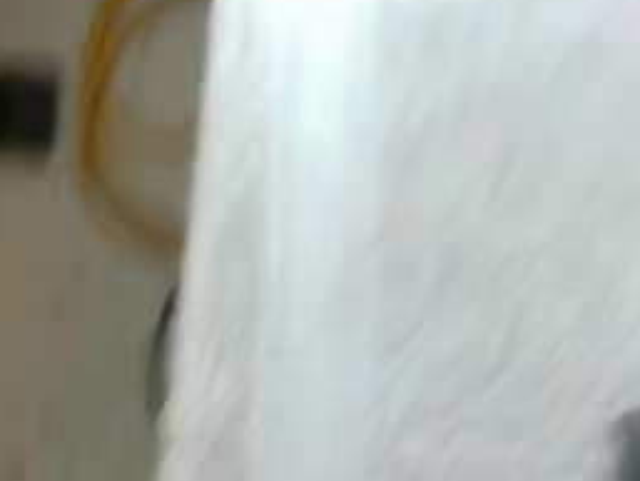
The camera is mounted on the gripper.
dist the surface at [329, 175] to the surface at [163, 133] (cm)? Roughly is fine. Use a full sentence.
The distance of the surface at [329, 175] from the surface at [163, 133] is about 97 centimetres.
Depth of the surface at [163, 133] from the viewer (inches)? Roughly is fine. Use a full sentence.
The distance from the camera to the surface at [163, 133] is 52 inches.
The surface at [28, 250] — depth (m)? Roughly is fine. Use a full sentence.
The distance between the lens and the surface at [28, 250] is 1.36 metres.
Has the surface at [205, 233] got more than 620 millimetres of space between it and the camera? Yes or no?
No.
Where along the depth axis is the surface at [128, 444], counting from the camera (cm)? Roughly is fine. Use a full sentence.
The surface at [128, 444] appears at a camera distance of 127 centimetres.
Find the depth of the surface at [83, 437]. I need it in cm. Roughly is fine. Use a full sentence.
From where the picture was taken, the surface at [83, 437] is about 129 centimetres away.
